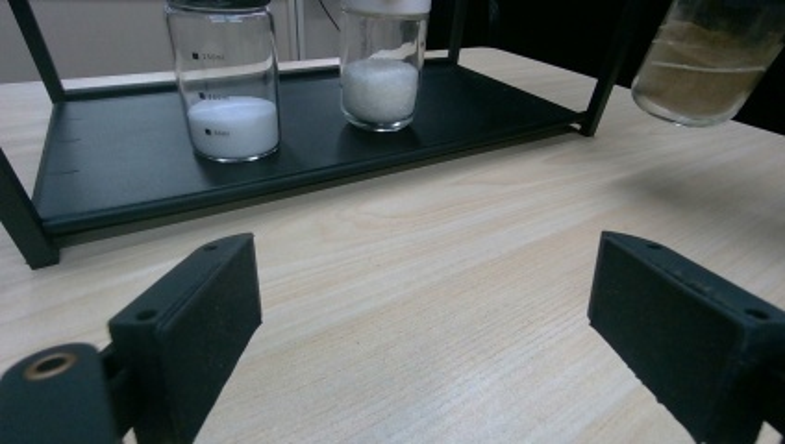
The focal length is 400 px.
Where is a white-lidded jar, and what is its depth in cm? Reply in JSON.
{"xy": [382, 23], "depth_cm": 24.9}
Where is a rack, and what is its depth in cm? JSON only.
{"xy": [123, 180], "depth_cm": 22.1}
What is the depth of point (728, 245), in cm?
22.6
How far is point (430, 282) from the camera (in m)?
0.18
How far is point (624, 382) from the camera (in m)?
0.15
